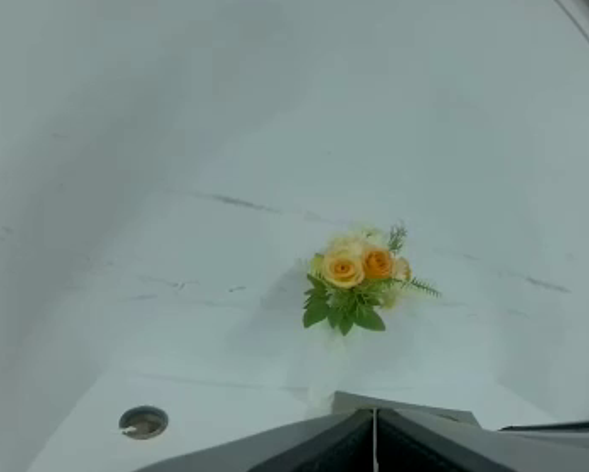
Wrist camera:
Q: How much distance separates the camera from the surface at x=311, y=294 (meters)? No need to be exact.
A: About 0.33 meters.
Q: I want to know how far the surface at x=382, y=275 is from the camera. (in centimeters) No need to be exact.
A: About 25 centimeters.
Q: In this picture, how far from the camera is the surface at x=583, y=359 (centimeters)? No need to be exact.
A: About 53 centimeters.
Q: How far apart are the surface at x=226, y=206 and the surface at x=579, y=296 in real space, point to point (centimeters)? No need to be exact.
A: About 106 centimeters.
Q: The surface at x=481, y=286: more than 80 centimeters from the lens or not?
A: No.
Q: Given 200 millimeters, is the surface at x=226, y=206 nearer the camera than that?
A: No.
